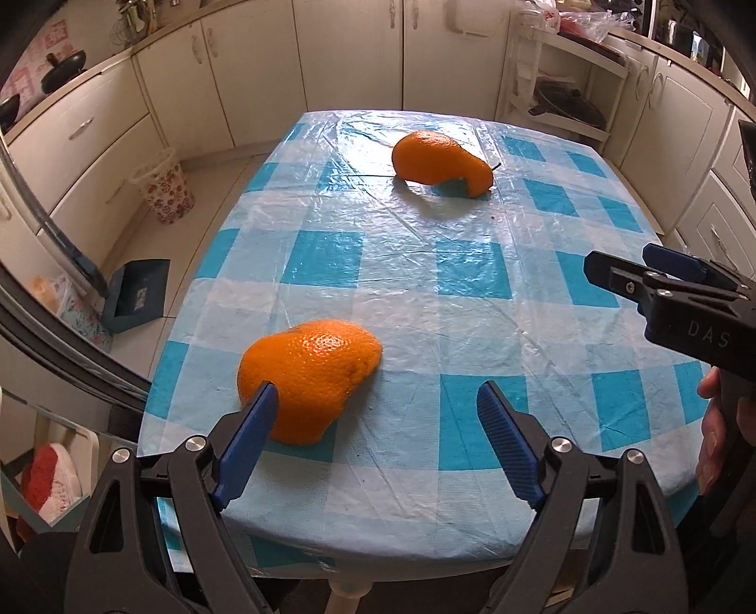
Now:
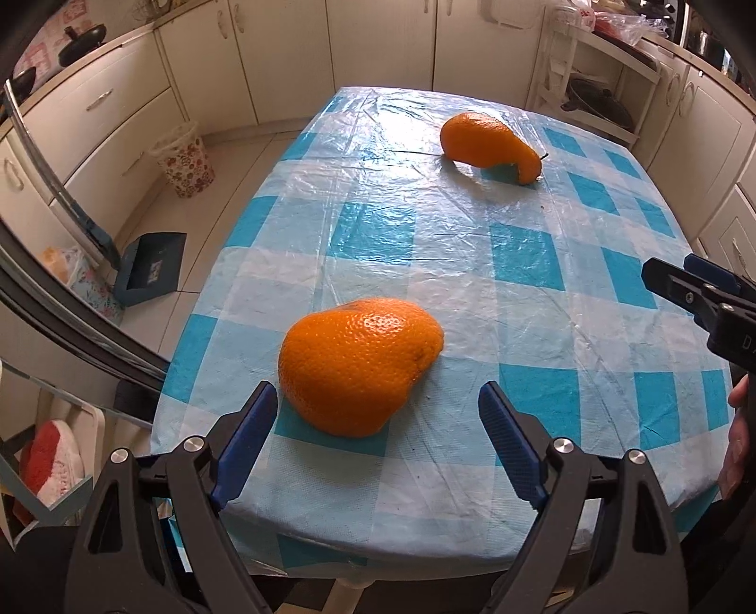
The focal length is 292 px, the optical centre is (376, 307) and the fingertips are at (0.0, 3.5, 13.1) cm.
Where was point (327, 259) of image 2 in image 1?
[282, 286]
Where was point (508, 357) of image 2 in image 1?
[449, 368]
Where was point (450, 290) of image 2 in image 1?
[392, 308]
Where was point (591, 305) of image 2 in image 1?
[542, 311]
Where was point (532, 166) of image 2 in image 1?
[482, 179]
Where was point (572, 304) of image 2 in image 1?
[519, 311]
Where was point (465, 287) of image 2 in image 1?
[407, 304]
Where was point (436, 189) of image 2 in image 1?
[386, 211]
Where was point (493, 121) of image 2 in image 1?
[441, 138]
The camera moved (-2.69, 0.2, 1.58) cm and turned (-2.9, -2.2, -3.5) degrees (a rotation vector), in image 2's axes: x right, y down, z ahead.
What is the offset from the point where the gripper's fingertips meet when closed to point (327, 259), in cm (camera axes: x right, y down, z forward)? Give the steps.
In image 1: (282, 286)
Lens distortion: too large to triangulate
Estimated depth ≈ 18.7 cm
Right of the camera = (x − centre x) × depth / focal length = (327 − 376) × 18.7 / 292 = -3.1 cm
Down from the camera = (y − centre y) × depth / focal length = (259 − 307) × 18.7 / 292 = -3.1 cm
From the fingertips = (right, down, depth) − fingertips = (-3.1, -3.1, 18.7) − (0.0, 3.5, 13.1) = (-3.1, -6.6, 5.6) cm
Is that point where the fingertips would close? no
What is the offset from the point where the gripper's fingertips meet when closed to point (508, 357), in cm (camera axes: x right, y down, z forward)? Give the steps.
In image 1: (449, 368)
Lens distortion: too large to triangulate
Estimated depth ≈ 15.1 cm
Right of the camera ≈ 7.4 cm
Down from the camera ≈ 2.8 cm
From the fingertips = (right, down, depth) − fingertips = (7.4, 2.8, 15.1) − (0.0, 3.5, 13.1) = (7.4, -0.7, 2.0) cm
Is that point where the fingertips would close? no
